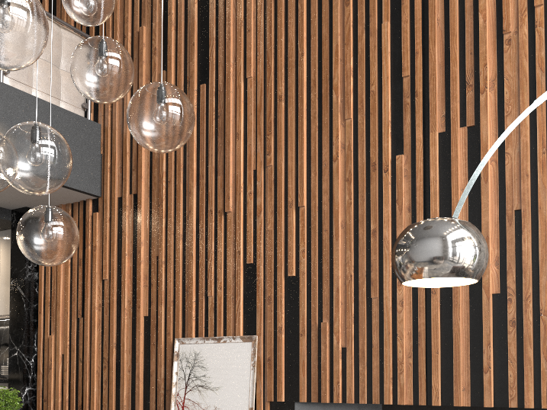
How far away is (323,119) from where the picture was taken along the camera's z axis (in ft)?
15.0

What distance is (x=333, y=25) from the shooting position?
4.69 m

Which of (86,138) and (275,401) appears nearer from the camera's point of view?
(275,401)

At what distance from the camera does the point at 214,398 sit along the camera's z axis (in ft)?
14.8

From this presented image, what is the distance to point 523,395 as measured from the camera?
139 inches

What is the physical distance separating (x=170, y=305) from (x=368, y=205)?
5.53 ft

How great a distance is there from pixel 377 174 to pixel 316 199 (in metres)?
0.43

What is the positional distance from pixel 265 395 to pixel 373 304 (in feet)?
3.19

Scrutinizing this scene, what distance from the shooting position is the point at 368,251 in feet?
13.8

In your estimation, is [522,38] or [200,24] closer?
[522,38]

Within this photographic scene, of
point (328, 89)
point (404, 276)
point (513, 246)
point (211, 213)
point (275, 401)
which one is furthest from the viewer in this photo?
point (211, 213)

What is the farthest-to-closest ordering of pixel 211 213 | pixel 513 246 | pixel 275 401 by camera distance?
pixel 211 213 → pixel 275 401 → pixel 513 246

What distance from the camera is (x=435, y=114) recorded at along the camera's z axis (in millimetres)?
4163

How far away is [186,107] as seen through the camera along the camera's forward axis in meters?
2.40

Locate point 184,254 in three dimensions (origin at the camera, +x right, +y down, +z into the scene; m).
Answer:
(-0.67, 0.36, 5.01)

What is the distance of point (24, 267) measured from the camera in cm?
574

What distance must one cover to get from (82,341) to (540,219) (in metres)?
3.61

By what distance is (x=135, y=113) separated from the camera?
93.0 inches

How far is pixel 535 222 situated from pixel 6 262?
4.66m

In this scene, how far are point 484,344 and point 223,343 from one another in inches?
70.4

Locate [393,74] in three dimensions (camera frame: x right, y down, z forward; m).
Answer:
(0.74, -0.78, 4.41)

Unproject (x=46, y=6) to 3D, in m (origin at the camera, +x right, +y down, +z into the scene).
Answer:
(-2.03, -1.73, 6.39)

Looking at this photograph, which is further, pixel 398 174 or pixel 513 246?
pixel 398 174
